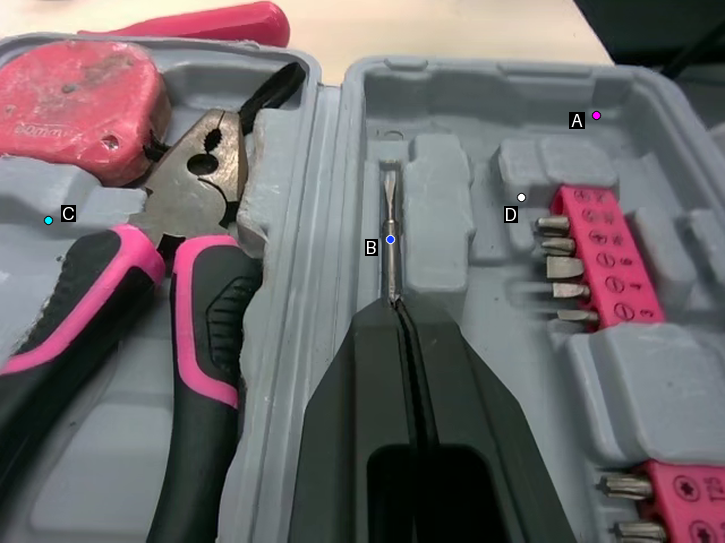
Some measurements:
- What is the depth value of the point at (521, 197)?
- 132 mm
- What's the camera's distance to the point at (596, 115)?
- 159 mm
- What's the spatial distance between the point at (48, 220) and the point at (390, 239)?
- 93 mm
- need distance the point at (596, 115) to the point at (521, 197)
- 57 mm
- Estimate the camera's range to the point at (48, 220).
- 121 mm
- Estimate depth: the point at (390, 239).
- 120 mm
